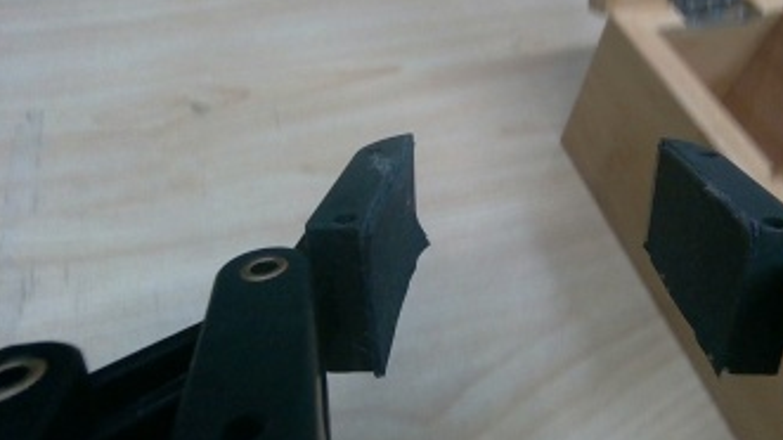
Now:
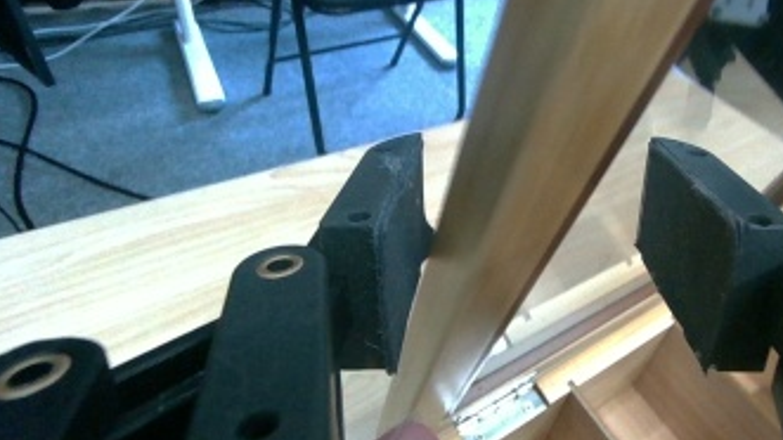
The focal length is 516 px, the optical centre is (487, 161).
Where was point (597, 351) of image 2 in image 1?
out of view
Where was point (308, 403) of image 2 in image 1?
on the gripper
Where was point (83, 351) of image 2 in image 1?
on the gripper
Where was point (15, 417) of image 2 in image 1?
on the gripper
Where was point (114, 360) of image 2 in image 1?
out of view
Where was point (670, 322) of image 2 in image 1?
out of view
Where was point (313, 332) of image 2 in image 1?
on the gripper
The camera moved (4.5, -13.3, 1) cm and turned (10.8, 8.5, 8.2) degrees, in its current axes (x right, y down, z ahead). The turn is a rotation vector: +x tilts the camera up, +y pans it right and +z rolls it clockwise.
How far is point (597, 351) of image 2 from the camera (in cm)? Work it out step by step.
Match in image 1: out of view, so can't triangulate
Depth by eye ≈ 23.5 cm
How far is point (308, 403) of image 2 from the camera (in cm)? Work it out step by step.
Match in image 1: it moves with the camera, so can't triangulate
Depth by eye ≈ 4.8 cm
